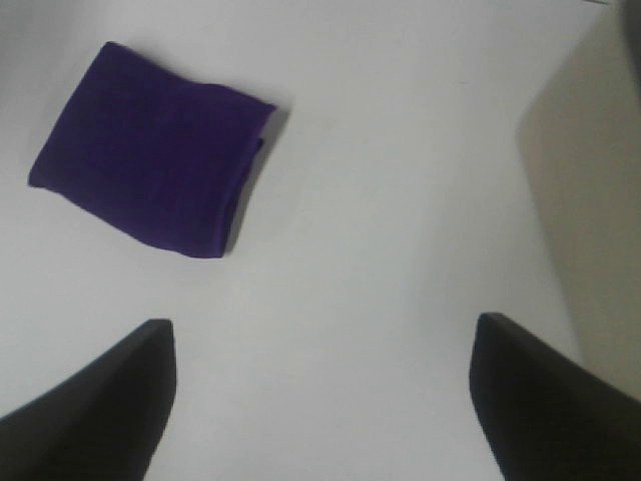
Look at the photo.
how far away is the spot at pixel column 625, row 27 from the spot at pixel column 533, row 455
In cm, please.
19.7
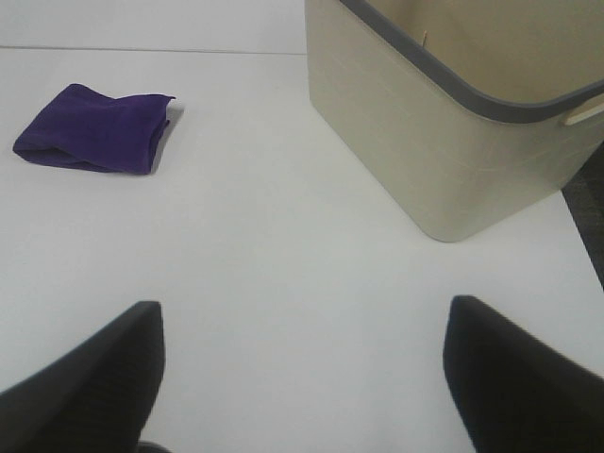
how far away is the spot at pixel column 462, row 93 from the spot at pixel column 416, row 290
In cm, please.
20.7
